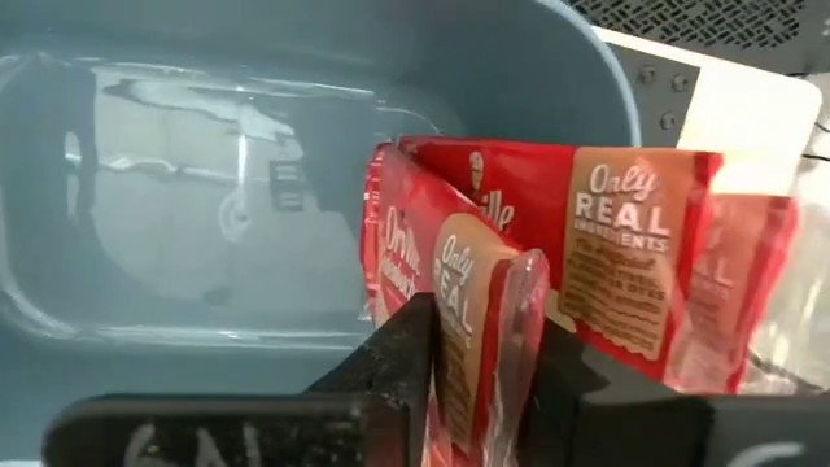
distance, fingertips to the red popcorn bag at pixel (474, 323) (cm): 3
